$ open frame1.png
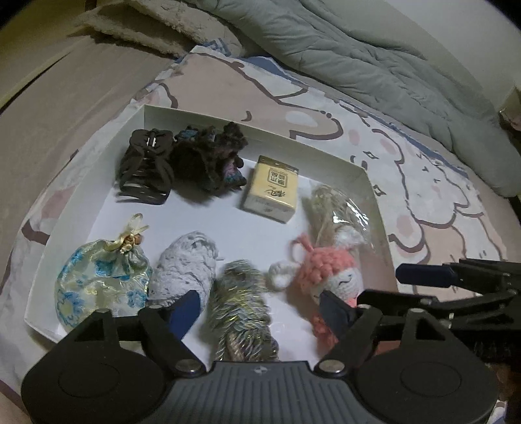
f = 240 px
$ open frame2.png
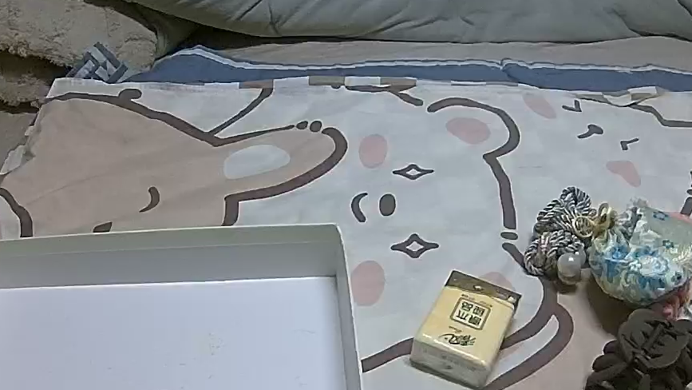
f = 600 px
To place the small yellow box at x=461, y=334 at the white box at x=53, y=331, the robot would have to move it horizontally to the left in the image.
